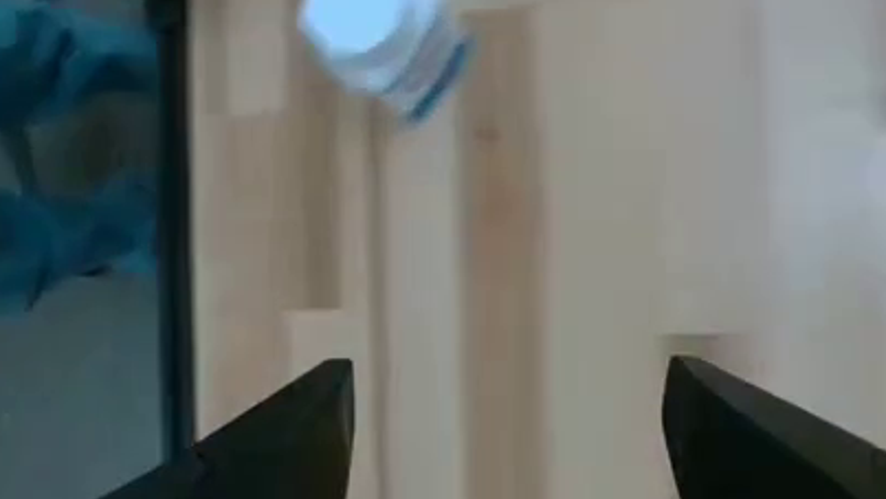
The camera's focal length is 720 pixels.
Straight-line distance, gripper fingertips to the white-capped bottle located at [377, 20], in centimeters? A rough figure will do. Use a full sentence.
The separation between the fingertips and the white-capped bottle located at [377, 20] measures 19 centimeters.
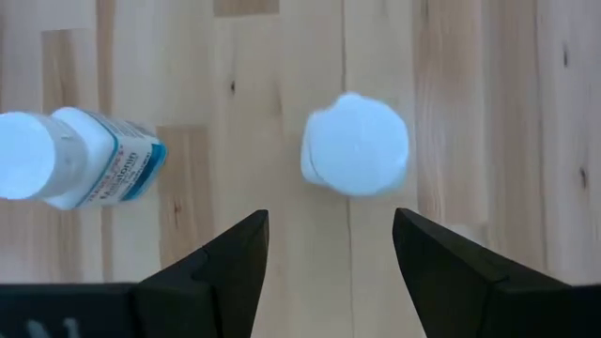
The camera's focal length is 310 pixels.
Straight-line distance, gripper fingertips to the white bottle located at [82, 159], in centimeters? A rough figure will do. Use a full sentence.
The separation between the fingertips and the white bottle located at [82, 159] measures 13 centimeters.
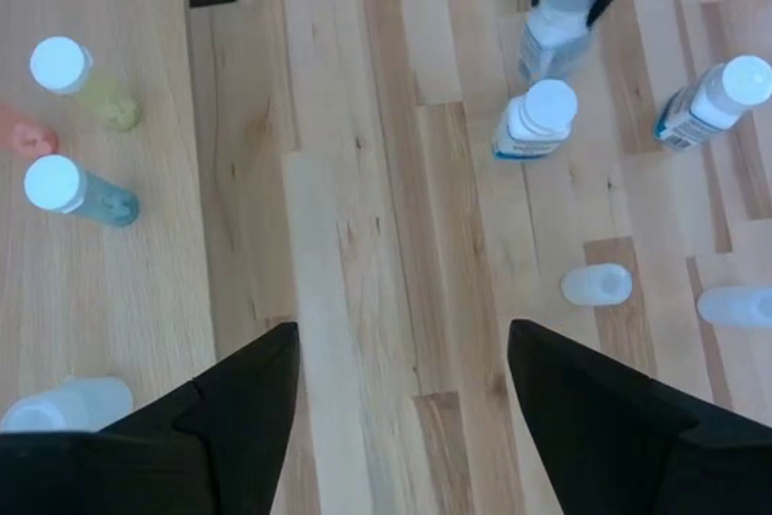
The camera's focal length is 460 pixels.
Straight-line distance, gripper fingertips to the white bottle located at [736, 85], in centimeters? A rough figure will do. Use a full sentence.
The separation between the fingertips and the white bottle located at [736, 85] measures 39 centimeters.
